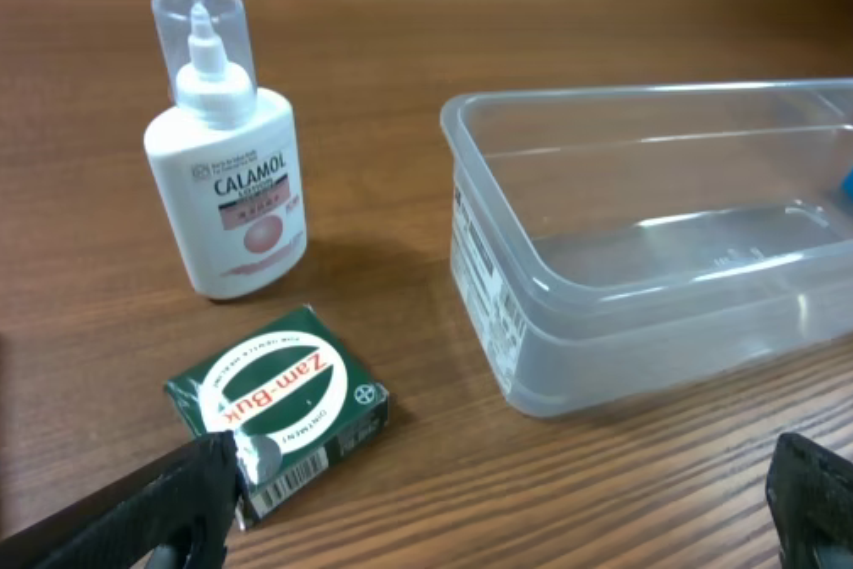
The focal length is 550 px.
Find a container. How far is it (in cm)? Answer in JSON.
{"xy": [669, 254], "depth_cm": 34.9}
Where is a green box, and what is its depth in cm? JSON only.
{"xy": [281, 390], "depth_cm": 21.5}
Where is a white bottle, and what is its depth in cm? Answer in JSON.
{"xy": [222, 153], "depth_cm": 21.7}
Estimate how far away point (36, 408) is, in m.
0.221
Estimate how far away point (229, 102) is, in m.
0.211
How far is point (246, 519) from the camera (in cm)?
20.0
